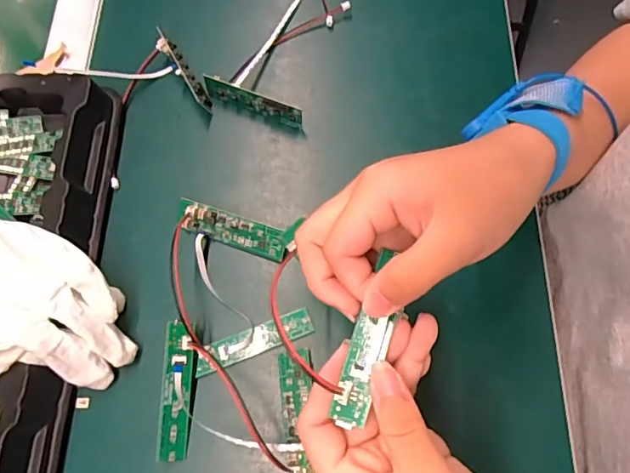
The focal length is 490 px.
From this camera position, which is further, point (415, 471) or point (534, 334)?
point (534, 334)

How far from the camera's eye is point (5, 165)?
366mm

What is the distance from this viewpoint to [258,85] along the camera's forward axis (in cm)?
39.7

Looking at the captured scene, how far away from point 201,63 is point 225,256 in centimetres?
16.3

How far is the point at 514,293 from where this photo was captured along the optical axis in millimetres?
316

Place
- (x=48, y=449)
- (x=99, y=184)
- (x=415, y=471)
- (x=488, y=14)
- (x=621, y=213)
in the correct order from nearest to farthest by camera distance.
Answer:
1. (x=415, y=471)
2. (x=621, y=213)
3. (x=48, y=449)
4. (x=99, y=184)
5. (x=488, y=14)

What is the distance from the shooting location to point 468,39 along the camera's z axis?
0.402 m

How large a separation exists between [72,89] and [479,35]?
0.319m

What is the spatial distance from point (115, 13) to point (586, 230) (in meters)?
0.408

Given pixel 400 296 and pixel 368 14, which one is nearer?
pixel 400 296

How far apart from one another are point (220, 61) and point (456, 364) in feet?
0.957

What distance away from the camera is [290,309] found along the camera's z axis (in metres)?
0.329

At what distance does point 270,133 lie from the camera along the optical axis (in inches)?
14.96

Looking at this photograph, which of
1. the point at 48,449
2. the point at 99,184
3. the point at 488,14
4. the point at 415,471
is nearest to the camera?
the point at 415,471

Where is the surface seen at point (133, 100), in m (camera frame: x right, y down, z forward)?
(-0.145, -0.109, 0.393)

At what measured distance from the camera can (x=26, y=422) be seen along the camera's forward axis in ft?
0.978

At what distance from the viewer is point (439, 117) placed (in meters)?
0.375

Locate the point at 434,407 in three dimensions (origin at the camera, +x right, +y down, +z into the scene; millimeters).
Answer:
(76, 108, 310)

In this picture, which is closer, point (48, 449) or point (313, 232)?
point (313, 232)

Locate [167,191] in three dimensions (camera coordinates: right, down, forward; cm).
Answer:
(-11.0, -3.3, 36.8)

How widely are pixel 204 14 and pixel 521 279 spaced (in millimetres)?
331

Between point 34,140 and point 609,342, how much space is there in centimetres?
40.3

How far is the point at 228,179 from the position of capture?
0.369 meters
